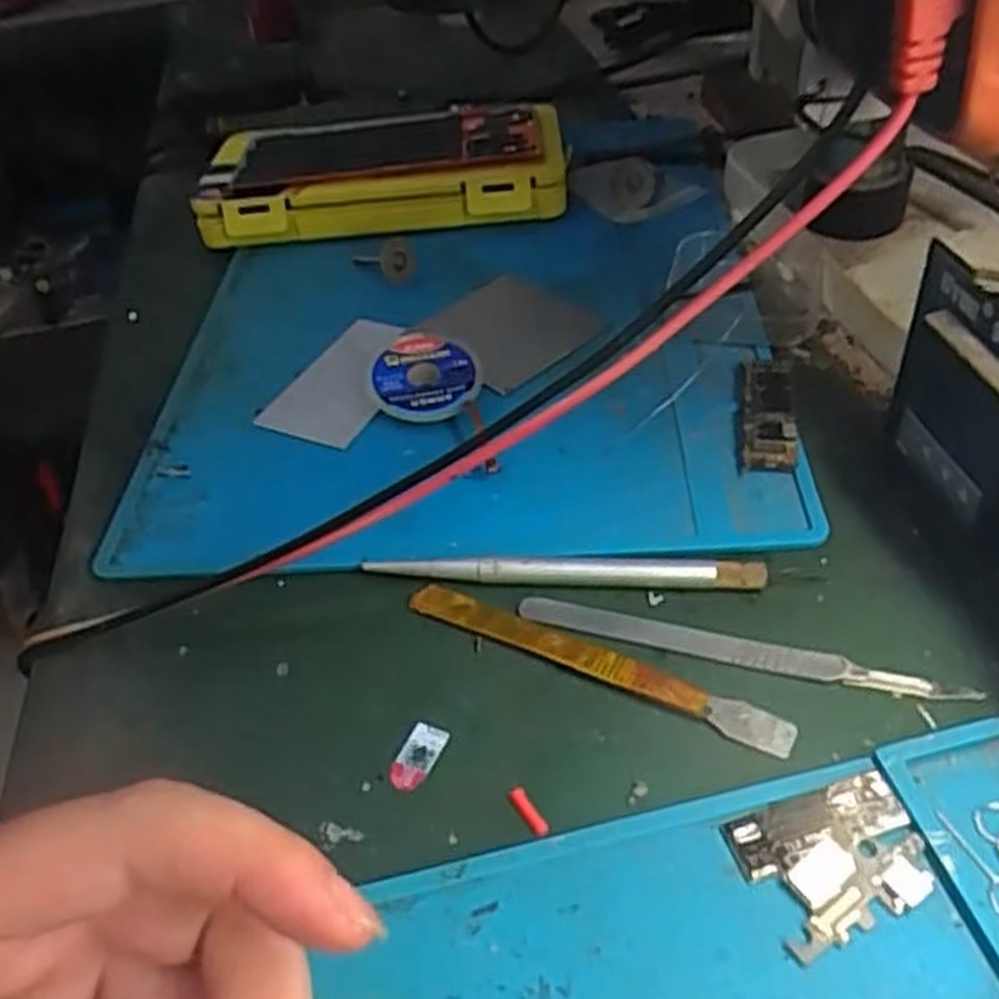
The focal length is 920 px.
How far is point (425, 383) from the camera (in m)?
0.354
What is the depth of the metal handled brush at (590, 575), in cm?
29.4
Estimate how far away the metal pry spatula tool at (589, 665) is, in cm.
27.1
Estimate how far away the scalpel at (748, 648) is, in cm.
27.0
